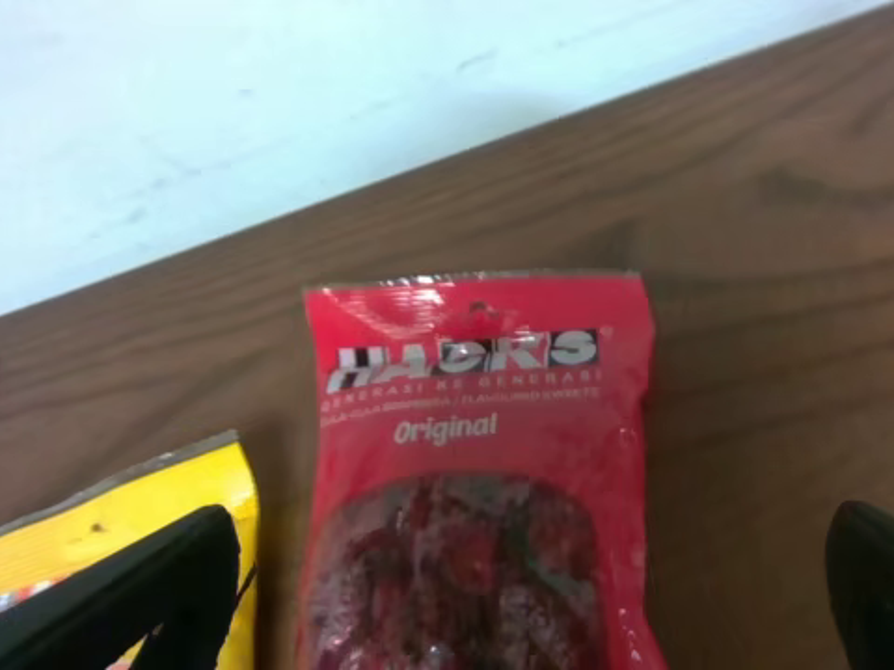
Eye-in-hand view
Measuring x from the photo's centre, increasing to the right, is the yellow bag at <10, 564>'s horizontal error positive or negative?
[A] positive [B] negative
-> B
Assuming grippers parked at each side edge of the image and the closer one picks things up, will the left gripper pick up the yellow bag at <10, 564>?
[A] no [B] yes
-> B
